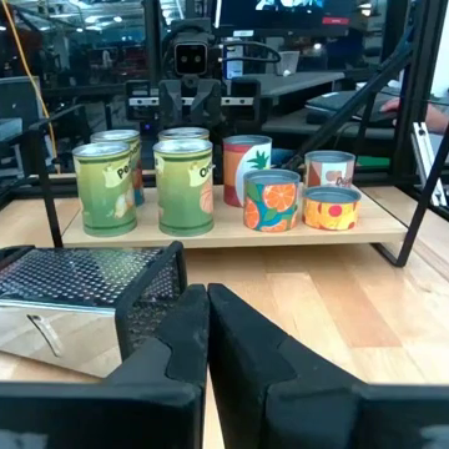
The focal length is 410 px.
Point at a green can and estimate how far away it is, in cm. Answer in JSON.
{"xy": [102, 160], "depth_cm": 43.7}
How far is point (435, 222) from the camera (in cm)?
58.0
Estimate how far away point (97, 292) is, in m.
0.317
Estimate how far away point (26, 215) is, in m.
0.702
